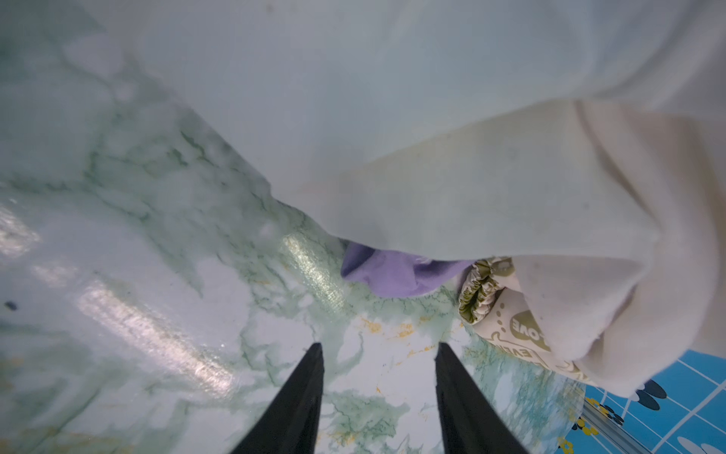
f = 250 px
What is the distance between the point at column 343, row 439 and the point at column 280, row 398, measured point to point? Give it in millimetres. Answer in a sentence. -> The 3D distance between the point at column 343, row 439 and the point at column 280, row 398 comes to 176 mm.
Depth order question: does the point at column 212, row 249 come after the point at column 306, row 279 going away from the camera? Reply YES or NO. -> NO
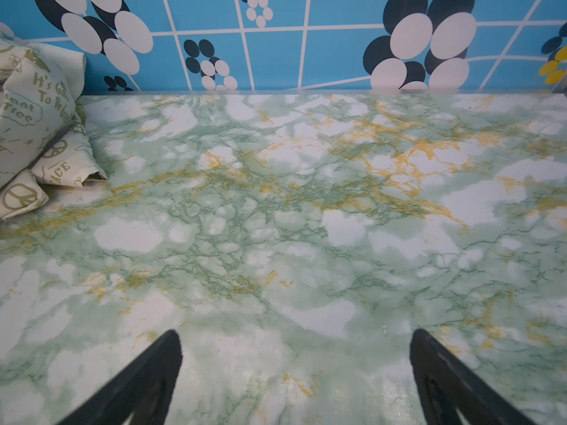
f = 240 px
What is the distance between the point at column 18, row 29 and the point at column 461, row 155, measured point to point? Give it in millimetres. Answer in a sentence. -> The 3D distance between the point at column 18, row 29 and the point at column 461, row 155 comes to 699 mm.
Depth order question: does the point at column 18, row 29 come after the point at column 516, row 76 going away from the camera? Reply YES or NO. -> YES
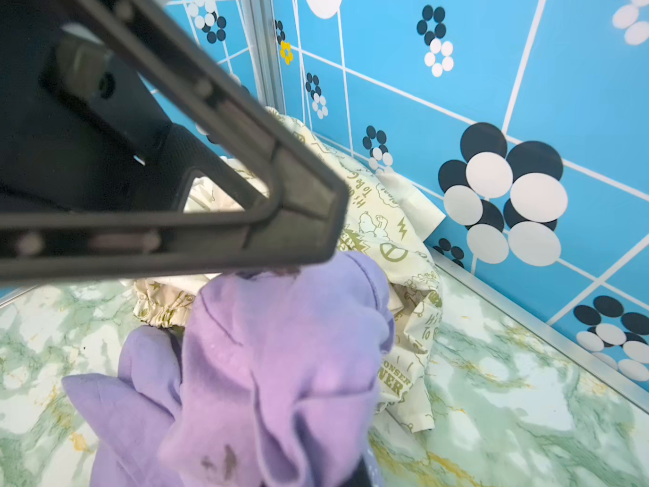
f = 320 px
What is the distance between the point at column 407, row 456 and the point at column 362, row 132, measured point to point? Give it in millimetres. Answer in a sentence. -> The 3D distance between the point at column 407, row 456 and the point at column 362, row 132 comes to 412 mm.
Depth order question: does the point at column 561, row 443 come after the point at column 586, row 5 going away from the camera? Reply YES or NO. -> YES
